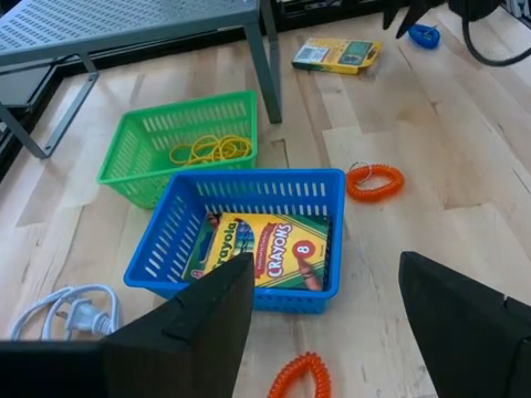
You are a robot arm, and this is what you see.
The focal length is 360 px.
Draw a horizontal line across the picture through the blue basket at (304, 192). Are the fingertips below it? yes
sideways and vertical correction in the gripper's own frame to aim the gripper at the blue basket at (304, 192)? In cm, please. 0.4 left; 4.2 down
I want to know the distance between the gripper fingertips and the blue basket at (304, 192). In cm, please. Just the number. 19.9
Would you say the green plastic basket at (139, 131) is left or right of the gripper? left
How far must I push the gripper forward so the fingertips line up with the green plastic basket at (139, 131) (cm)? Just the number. 30.9
